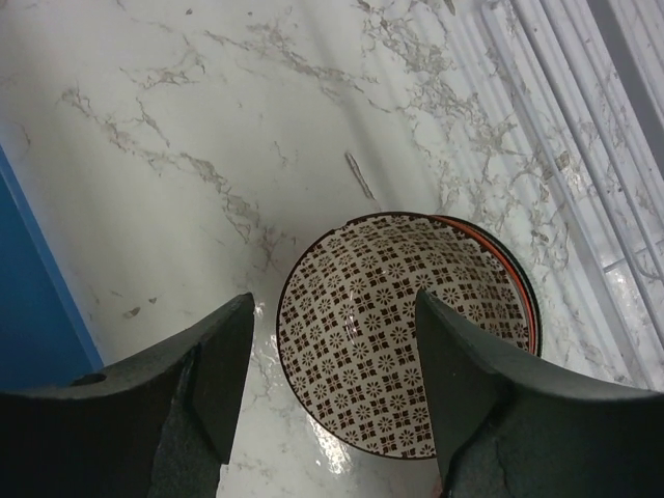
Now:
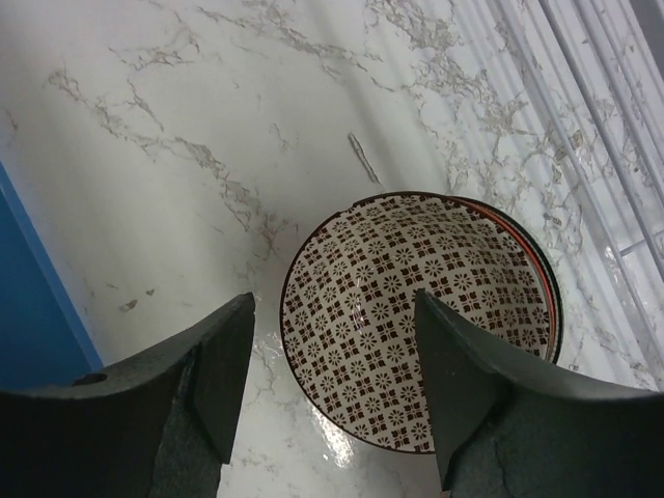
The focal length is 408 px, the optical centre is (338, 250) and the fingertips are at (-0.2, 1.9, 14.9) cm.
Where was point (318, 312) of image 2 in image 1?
[313, 323]
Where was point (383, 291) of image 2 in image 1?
[375, 303]
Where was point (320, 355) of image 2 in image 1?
[313, 364]
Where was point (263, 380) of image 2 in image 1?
[259, 386]
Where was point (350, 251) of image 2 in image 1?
[344, 265]
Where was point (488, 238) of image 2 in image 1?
[473, 256]
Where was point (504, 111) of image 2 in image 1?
[494, 132]
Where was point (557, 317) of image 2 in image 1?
[537, 333]
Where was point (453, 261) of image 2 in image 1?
[442, 276]
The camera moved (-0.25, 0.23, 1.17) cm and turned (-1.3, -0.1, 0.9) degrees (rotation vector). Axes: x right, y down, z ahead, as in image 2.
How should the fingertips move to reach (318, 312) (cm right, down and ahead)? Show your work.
Same point in image 1: (313, 323)
Lens distortion: small
With the camera's turn undone = (313, 323) rotated by (1.3, 0.1, -0.9) degrees = (315, 314)
Parallax in x = 315 - 318 = -3 px, too small to triangulate
Depth by eye ≈ 20.4 cm
Right of the camera = (x - centre x) · depth / focal length = (318 - 338) · 20.4 / 408 = -1.0 cm
Down from the camera = (y - centre y) · depth / focal length = (312 - 250) · 20.4 / 408 = 3.1 cm
From the fingertips = (right, down, depth) - fingertips = (-1.0, 3.1, 20.4) - (-0.2, 1.9, 14.9) = (-0.8, 1.2, 5.5) cm
Would the fingertips close on that exact spot? no
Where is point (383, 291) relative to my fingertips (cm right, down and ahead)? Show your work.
Same point in image 1: (375, 303)
Lens distortion: small
With the camera's turn undone = (375, 303) rotated by (1.3, 0.1, -0.9) degrees = (376, 293)
Parallax in x = 376 - 383 = -7 px, too small to triangulate
Depth by eye ≈ 21.4 cm
Right of the camera = (x - centre x) · depth / focal length = (383 - 338) · 21.4 / 408 = 2.4 cm
Down from the camera = (y - centre y) · depth / focal length = (291 - 250) · 21.4 / 408 = 2.2 cm
From the fingertips = (right, down, depth) - fingertips = (2.4, 2.2, 21.4) - (-0.2, 1.9, 14.9) = (2.6, 0.3, 6.5) cm
Would the fingertips close on that exact spot? no
